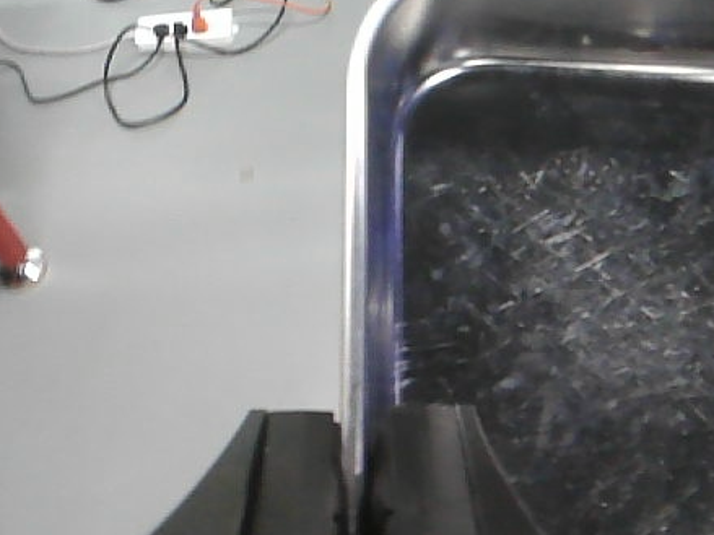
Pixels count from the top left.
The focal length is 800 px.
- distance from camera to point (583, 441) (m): 0.18
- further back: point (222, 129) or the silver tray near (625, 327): point (222, 129)
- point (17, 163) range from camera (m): 1.65
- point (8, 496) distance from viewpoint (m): 1.21
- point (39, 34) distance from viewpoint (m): 1.88
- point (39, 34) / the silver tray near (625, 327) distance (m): 1.96
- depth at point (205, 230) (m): 1.49
